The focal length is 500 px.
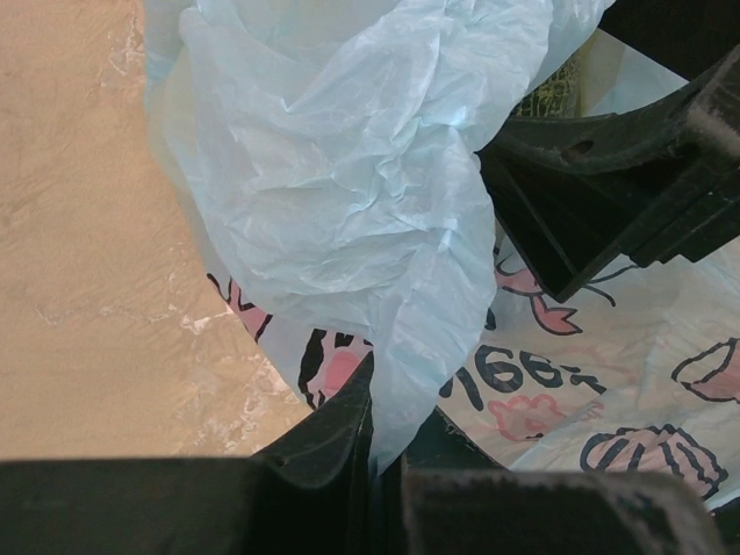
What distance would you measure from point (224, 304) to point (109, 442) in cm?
11.2

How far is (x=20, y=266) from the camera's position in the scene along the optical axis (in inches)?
12.59

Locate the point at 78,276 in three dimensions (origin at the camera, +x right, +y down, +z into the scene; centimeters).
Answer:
(-17.5, 0.0, 31.8)

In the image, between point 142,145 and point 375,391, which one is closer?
point 375,391

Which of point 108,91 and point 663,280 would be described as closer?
point 663,280

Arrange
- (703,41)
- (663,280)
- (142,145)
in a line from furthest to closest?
(142,145) > (663,280) > (703,41)

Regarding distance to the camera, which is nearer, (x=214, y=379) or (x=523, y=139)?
(x=523, y=139)

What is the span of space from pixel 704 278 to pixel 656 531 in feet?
0.958

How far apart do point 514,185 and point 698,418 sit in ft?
0.644

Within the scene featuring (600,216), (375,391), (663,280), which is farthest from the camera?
(663,280)

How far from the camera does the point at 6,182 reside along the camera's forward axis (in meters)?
0.318

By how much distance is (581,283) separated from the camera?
16.1 centimetres

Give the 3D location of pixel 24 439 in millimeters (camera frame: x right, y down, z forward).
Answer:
(-211, 100, 324)

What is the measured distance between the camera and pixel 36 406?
1.060ft

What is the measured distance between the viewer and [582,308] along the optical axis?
26.3cm

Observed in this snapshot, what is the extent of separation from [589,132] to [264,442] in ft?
0.871

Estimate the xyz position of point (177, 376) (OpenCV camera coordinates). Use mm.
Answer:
(-117, 61, 317)

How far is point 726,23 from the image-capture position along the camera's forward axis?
16.6 cm

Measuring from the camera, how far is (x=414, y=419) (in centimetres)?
9.3

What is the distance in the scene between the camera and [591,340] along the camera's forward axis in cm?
26.2

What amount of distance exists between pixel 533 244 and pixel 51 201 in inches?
11.38

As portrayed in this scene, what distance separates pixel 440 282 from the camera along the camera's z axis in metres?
0.107
